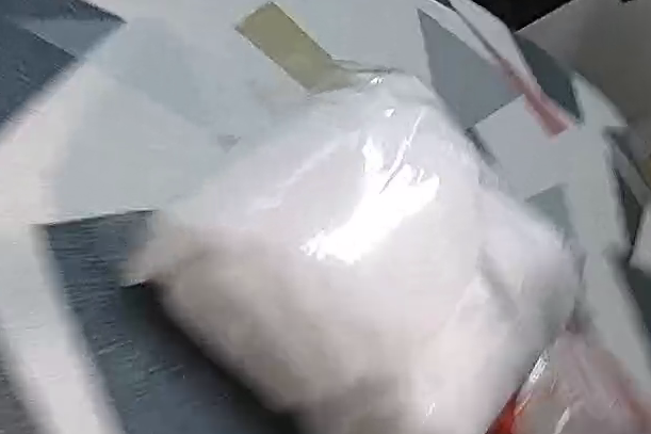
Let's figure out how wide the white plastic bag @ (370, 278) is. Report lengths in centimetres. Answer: about 10.1 cm
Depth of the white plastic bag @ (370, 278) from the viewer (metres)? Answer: about 0.163 m
